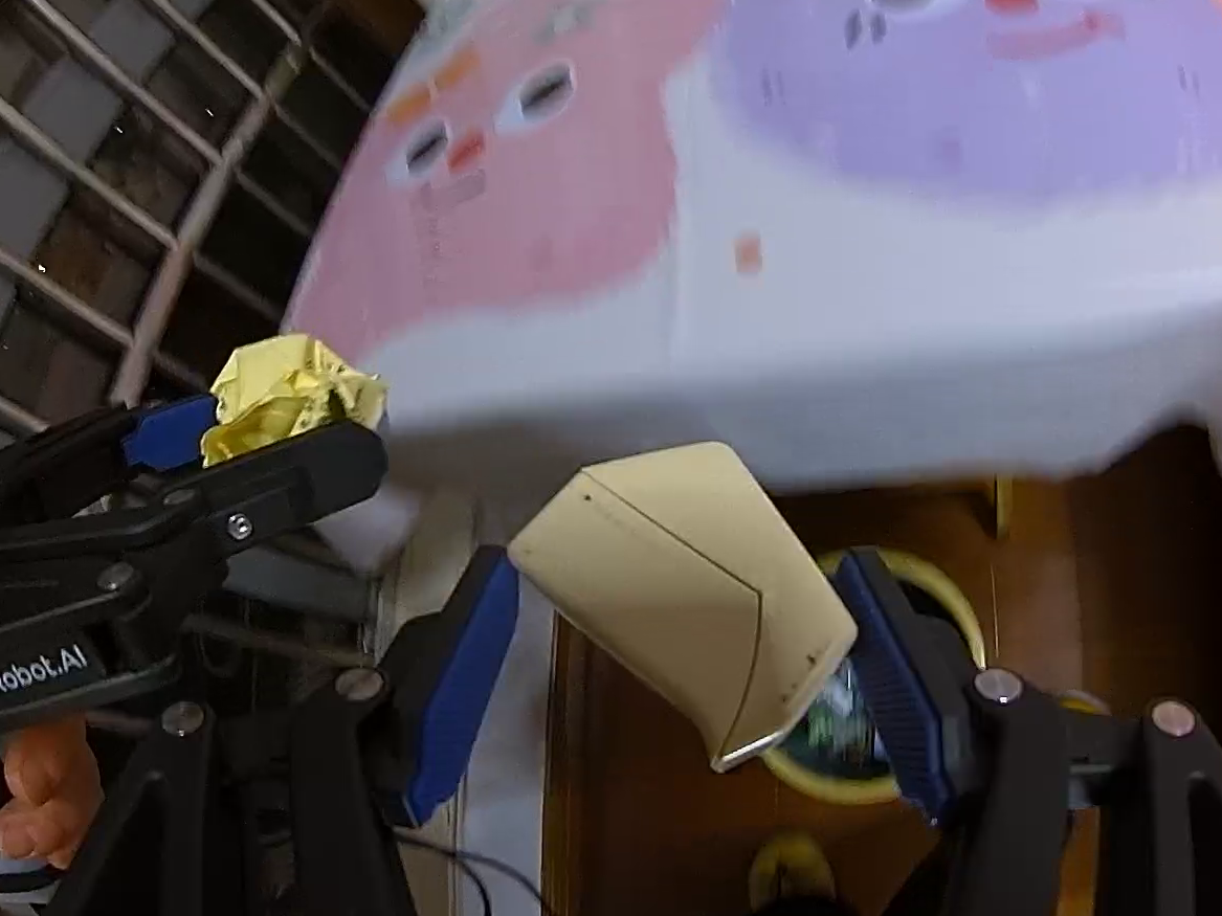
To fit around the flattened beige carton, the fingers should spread 4 centimetres.
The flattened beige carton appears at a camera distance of 10 centimetres.
